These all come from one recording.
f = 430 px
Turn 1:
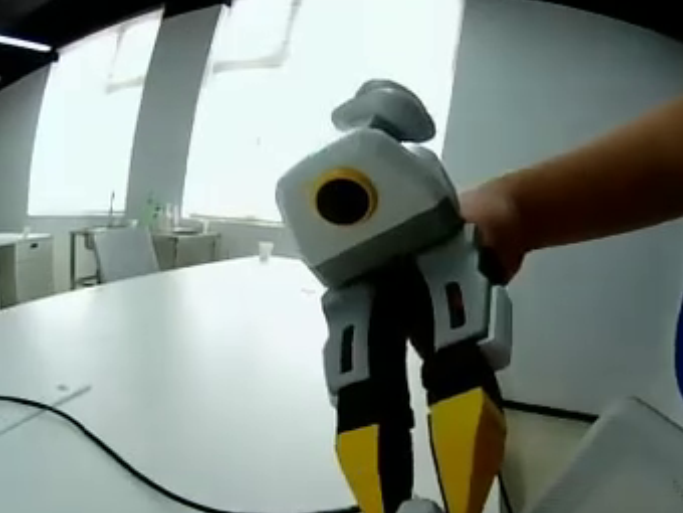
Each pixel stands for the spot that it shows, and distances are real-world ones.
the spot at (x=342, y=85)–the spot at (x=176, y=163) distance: 1.3 m
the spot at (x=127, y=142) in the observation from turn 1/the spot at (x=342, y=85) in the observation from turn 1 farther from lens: The spot at (x=127, y=142) in the observation from turn 1
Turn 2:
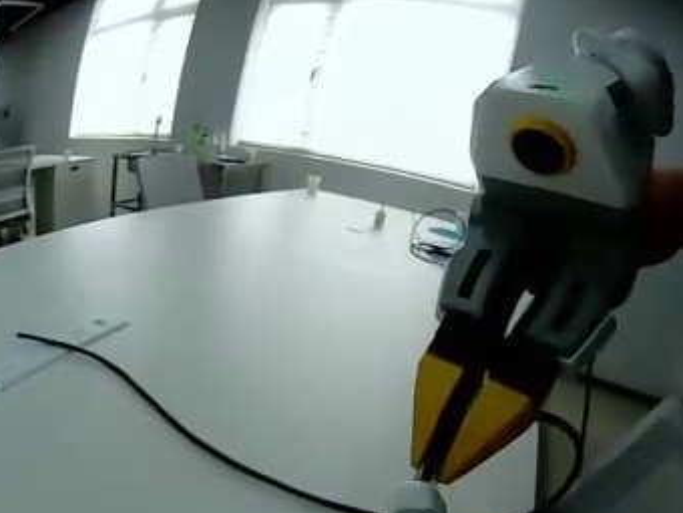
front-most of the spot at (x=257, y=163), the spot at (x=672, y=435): The spot at (x=672, y=435)
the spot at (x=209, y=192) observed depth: 2.6 m
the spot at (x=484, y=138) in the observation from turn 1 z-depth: 2.2 m
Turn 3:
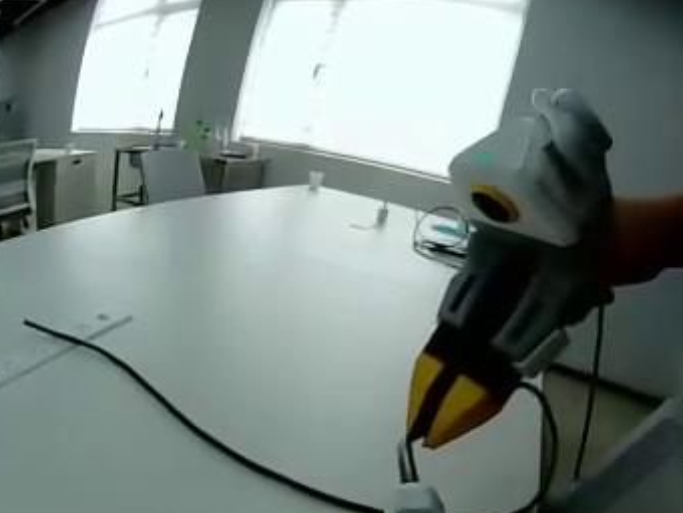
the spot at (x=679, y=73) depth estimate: 1.6 m
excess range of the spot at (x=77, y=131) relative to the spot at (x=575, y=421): 2.0 m
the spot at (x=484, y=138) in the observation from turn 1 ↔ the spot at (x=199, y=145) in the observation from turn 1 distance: 1.9 m
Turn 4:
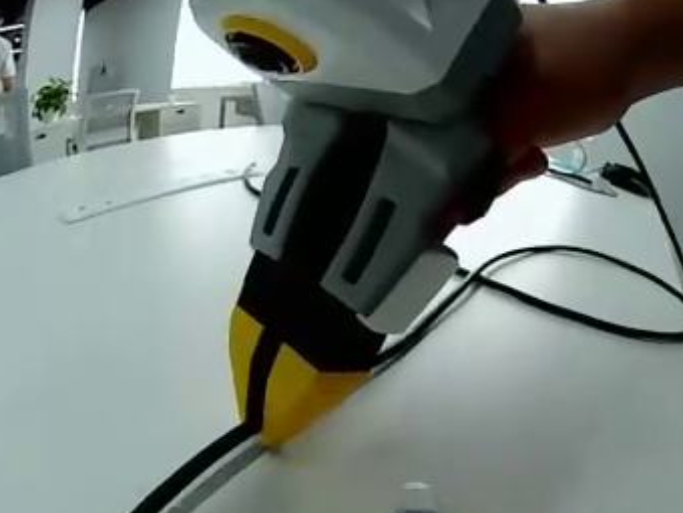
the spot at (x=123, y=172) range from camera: 0.6 m
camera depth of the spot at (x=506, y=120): 0.1 m
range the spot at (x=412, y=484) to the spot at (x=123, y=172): 0.7 m
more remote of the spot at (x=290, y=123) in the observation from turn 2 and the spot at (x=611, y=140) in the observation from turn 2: The spot at (x=290, y=123) in the observation from turn 2
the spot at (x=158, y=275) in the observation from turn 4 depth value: 0.3 m
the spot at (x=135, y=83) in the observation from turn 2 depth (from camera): 3.3 m
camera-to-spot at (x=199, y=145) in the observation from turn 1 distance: 2.9 m
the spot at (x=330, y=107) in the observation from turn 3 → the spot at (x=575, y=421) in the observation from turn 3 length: 2.3 m
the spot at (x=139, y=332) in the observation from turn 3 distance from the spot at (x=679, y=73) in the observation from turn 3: 2.6 m
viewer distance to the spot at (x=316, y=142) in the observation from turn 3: 2.7 m
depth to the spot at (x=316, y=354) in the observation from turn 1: 0.8 m
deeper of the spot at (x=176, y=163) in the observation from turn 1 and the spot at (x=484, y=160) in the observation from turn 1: The spot at (x=176, y=163) in the observation from turn 1
